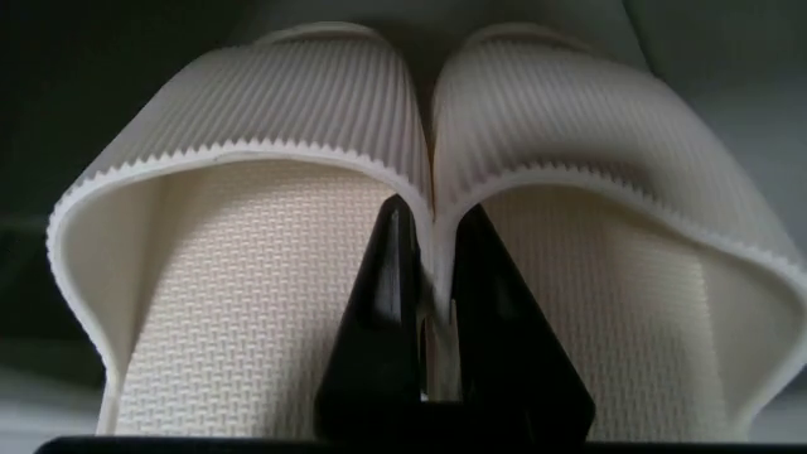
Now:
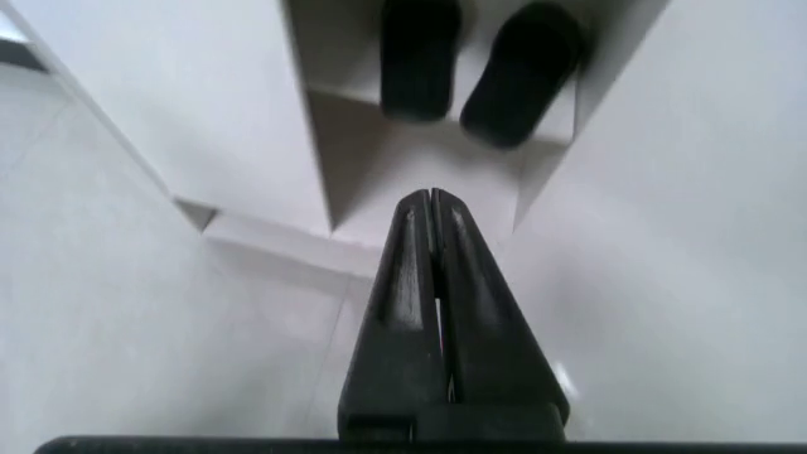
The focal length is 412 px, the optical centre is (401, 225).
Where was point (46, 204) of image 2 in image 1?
out of view
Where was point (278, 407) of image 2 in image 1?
out of view
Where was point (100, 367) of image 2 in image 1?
out of view
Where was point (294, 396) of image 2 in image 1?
out of view
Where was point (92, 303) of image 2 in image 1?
out of view
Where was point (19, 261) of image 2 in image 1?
out of view
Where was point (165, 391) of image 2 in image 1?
out of view
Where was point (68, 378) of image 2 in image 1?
out of view
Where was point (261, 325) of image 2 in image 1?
out of view
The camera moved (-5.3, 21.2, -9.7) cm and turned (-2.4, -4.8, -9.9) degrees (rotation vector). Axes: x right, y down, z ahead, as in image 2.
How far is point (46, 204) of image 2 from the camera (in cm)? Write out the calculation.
Match in image 1: out of view, so can't triangulate
Depth by eye ≈ 91.1 cm
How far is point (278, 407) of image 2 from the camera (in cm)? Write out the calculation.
Match in image 1: out of view, so can't triangulate
Depth by eye ≈ 69.3 cm
